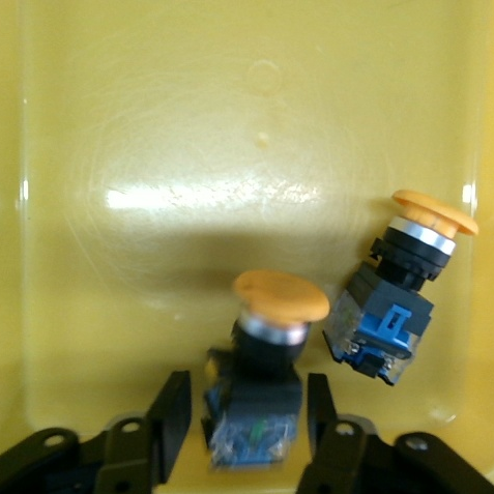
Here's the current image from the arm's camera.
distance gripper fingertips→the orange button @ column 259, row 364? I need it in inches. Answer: Something like 0.8 in.
